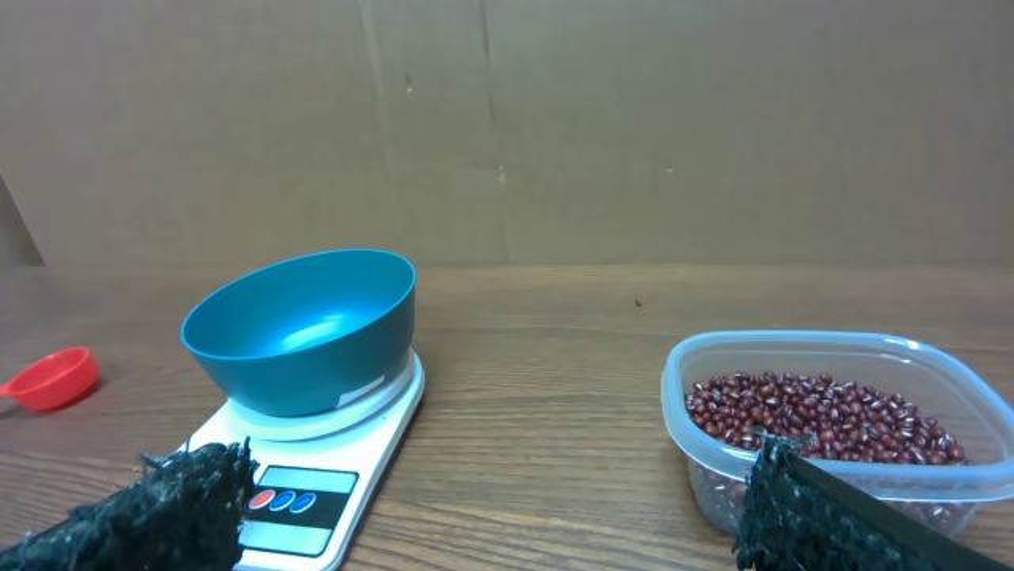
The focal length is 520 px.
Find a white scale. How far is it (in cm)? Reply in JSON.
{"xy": [325, 452], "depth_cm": 34.1}
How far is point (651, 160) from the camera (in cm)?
56.3
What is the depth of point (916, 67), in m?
0.471
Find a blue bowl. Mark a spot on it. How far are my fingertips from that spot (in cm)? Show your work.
Where the fingertips would meet: pixel (501, 472), depth ≈ 9.5 cm
Blue bowl: pixel (297, 333), depth ≈ 44.1 cm
Ahead = object depth − fingertip depth = 44.1 − 9.5 = 34.6 cm
Right of the fingertips ≈ -17.6 cm
Down from the fingertips ≈ 0.9 cm
Distance = √(ahead² + right² + down²) = √(34.6² + (-17.6)² + 0.9²) = 38.8 cm
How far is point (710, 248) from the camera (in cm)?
58.7
